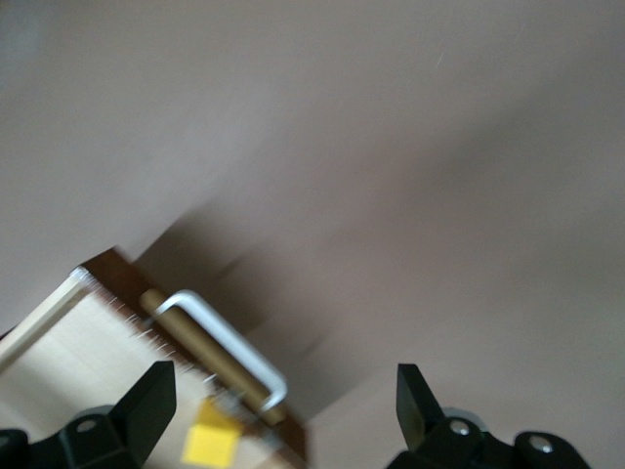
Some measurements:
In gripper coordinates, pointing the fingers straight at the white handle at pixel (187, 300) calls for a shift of 115 millimetres left and 30 millimetres down.
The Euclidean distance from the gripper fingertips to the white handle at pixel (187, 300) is 247 millimetres.
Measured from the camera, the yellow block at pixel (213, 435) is 408 millimetres away.
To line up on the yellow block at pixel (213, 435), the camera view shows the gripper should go down.
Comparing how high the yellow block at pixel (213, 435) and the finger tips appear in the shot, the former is lower.
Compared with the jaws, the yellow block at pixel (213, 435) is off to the left.
